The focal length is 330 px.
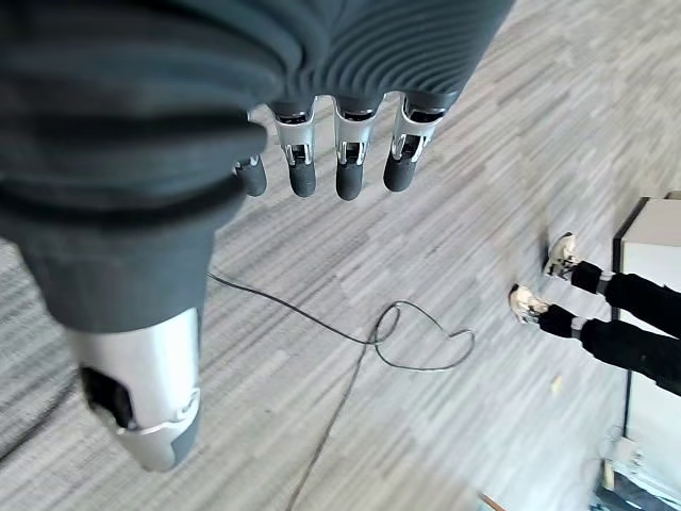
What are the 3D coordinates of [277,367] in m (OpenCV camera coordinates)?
(-0.102, 0.217, 0.741)

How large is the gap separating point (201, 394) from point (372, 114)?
2.128 ft

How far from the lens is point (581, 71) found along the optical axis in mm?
1236

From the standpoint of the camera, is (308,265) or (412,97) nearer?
(412,97)

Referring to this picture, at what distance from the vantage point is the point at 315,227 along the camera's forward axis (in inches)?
28.74

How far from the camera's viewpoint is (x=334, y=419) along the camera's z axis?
87.0cm

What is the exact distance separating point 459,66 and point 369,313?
808 millimetres

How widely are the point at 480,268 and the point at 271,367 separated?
0.753 m

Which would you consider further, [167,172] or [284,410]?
[284,410]

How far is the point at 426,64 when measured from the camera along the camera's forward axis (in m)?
0.085

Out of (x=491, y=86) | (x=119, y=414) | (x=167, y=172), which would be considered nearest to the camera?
(x=167, y=172)

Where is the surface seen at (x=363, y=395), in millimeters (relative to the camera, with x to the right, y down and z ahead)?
(109, 343, 915)

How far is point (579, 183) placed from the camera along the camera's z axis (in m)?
1.362

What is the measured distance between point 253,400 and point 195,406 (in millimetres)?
685

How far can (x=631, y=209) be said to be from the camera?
1725 mm

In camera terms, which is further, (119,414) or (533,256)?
(533,256)

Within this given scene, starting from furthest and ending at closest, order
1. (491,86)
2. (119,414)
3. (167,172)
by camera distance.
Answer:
(491,86)
(119,414)
(167,172)

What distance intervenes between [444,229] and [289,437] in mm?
689

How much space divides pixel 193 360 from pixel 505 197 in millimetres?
1226

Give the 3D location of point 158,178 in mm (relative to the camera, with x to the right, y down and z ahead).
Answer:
(-26, -14, 54)

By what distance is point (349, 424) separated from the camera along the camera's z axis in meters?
0.905

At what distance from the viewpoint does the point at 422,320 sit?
0.996m

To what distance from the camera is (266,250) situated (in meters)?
0.674
